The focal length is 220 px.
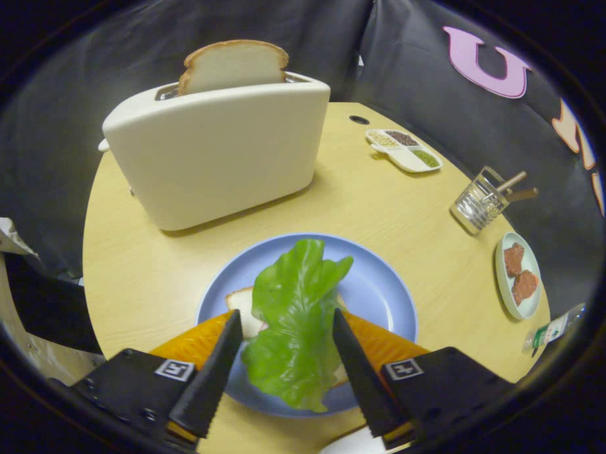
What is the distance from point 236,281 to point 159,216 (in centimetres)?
11.5

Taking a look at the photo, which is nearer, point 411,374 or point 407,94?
point 411,374

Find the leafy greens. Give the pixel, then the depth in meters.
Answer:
(292, 322), 0.127 meters

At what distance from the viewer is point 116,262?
193mm

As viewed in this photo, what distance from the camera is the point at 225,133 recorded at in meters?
0.15

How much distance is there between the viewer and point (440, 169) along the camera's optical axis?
1.355 feet

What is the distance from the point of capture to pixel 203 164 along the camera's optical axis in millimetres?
169

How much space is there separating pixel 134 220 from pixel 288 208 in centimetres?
22.2

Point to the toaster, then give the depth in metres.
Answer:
(217, 151), 0.165 metres

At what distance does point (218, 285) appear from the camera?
0.18 metres

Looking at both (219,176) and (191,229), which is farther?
(191,229)

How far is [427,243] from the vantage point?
0.28 meters

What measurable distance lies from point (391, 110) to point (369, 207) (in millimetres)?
612

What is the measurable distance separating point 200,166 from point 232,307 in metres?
0.14

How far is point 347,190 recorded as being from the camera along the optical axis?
31.8cm

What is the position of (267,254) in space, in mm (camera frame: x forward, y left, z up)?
(212, 35, -32)

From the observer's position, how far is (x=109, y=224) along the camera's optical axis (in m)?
0.22

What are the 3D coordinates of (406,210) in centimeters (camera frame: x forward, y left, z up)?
(31.3, -16.4, 3.1)

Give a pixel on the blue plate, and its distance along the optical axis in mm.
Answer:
(375, 286), 211 mm

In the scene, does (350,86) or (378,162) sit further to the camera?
(350,86)
